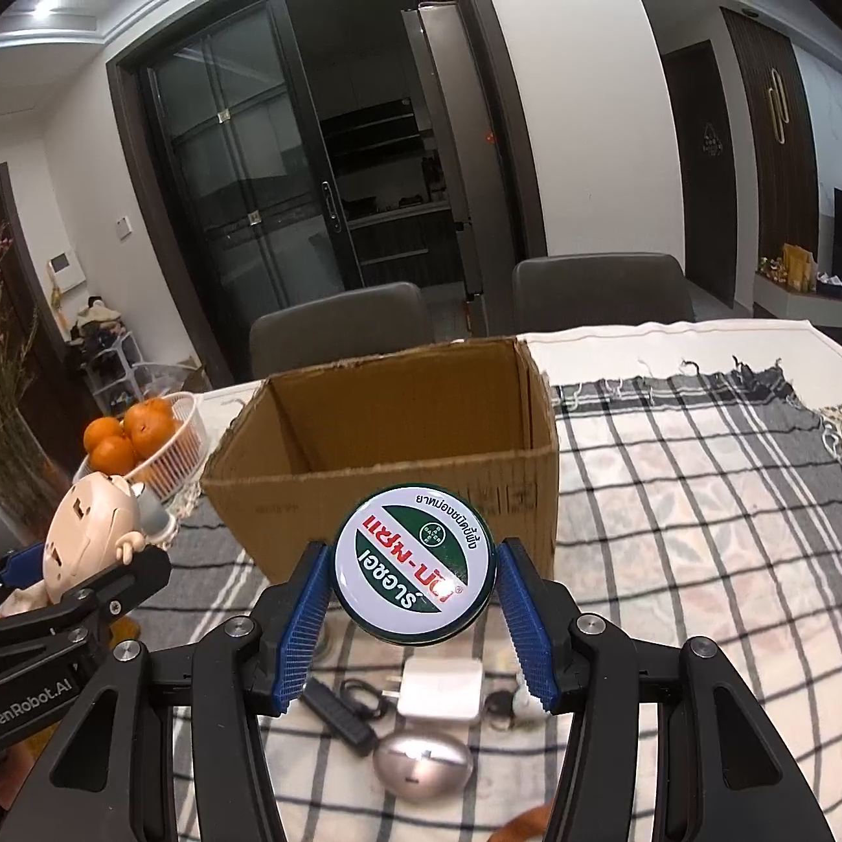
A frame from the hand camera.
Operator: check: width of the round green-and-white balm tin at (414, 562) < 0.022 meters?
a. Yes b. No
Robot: b
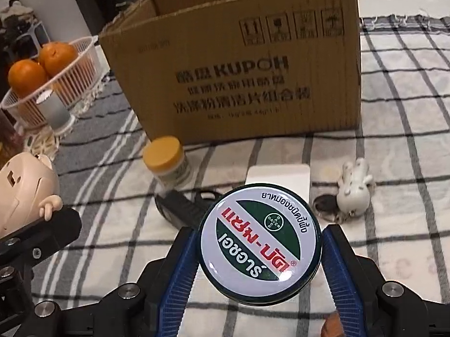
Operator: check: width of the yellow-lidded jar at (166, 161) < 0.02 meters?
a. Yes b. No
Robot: b
